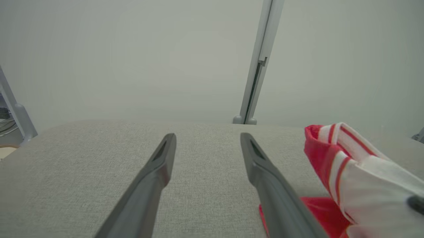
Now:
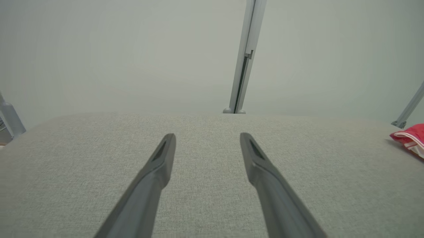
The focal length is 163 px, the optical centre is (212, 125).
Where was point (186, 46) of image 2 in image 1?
[198, 52]
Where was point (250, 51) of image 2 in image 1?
[264, 58]
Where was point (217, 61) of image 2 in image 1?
[229, 68]
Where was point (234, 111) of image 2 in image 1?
[244, 119]
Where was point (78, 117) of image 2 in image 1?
[84, 125]
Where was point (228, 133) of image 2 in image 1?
[241, 148]
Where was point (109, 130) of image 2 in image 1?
[115, 141]
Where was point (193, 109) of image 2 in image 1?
[202, 116]
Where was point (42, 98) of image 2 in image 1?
[54, 101]
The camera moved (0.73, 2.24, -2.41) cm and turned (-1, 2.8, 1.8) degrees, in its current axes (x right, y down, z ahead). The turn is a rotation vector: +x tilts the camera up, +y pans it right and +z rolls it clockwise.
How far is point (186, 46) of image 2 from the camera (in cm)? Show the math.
Match in image 1: (198, 52)
Lens distortion: small
With the camera's turn undone = (198, 52) rotated by (1, -2.8, -1.8) degrees = (187, 49)
Disparity in y = 49 − 46 = 3 px, too small to triangulate
Depth ≈ 63.0 cm
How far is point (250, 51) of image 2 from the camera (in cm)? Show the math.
Match in image 1: (264, 58)
Lens distortion: small
With the camera's turn undone = (264, 58) rotated by (1, -2.8, -1.8) degrees = (254, 54)
Disparity in x = 254 − 250 = 4 px, too small to triangulate
Depth ≈ 65.9 cm
